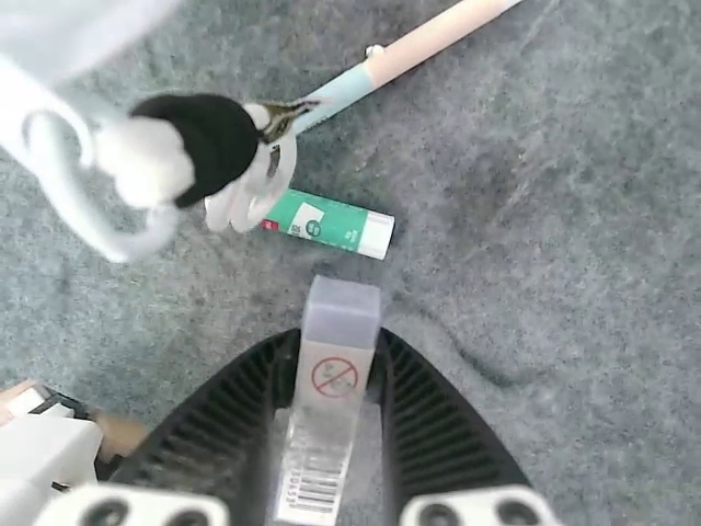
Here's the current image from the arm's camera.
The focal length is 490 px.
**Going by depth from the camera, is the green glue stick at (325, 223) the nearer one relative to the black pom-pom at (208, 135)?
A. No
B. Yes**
A. No

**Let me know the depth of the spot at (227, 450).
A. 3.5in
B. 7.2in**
A. 3.5in

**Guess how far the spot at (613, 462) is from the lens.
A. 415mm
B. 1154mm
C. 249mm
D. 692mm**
C. 249mm

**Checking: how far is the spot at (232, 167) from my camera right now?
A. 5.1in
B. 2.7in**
A. 5.1in

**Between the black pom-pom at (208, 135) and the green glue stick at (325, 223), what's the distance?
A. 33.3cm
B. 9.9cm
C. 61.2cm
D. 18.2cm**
B. 9.9cm

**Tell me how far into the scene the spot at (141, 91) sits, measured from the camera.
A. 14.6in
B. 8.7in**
B. 8.7in

